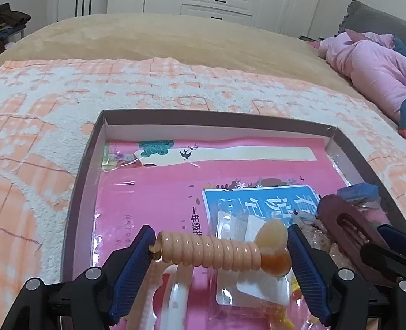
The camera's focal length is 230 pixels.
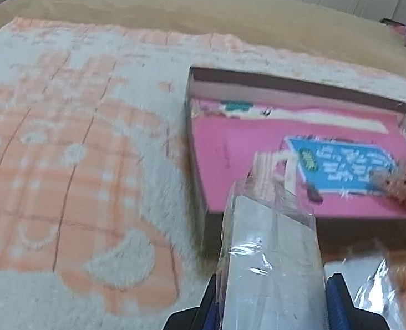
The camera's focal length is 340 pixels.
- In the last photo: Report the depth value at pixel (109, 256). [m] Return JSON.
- {"estimate_m": 0.19}
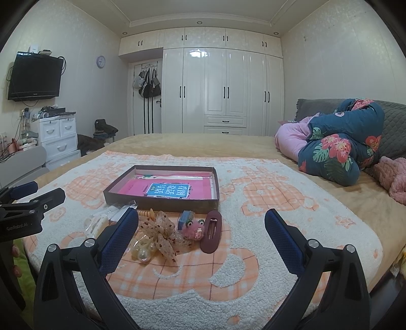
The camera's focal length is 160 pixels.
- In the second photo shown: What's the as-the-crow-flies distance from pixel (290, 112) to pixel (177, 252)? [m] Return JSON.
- {"estimate_m": 0.24}
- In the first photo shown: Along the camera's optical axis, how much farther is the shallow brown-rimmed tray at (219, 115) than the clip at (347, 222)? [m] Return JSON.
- {"estimate_m": 0.08}
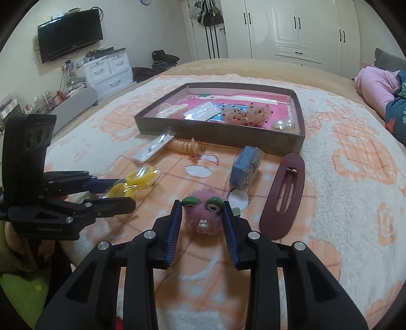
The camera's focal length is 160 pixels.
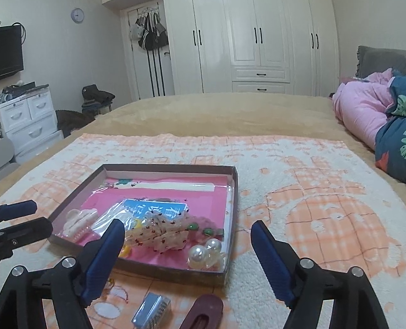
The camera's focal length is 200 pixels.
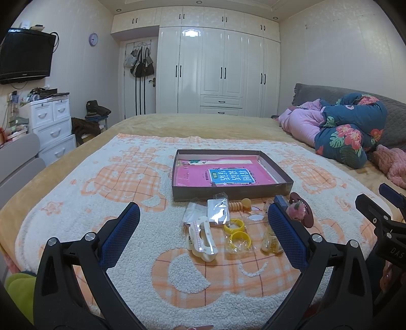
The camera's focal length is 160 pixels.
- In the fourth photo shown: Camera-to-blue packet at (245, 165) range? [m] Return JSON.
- {"estimate_m": 0.15}
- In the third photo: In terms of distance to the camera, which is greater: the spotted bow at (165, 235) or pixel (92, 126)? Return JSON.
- {"estimate": "pixel (92, 126)"}
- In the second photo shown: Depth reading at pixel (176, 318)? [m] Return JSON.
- {"estimate_m": 0.09}
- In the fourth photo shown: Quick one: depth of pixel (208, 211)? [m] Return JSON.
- {"estimate_m": 0.11}
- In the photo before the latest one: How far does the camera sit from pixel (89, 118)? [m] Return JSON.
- {"estimate_m": 1.61}
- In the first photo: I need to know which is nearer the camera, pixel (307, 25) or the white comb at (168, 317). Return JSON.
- {"estimate": "white comb at (168, 317)"}
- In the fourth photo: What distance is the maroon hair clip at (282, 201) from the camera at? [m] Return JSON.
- {"estimate_m": 0.13}
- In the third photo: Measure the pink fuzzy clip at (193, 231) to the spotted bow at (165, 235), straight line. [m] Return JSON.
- {"estimate_m": 0.05}
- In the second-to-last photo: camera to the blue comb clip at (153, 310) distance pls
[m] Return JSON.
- {"estimate_m": 0.15}
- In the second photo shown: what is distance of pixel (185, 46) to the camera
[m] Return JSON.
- {"estimate_m": 0.53}
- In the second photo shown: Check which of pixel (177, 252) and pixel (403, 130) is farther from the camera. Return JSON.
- {"estimate": "pixel (403, 130)"}
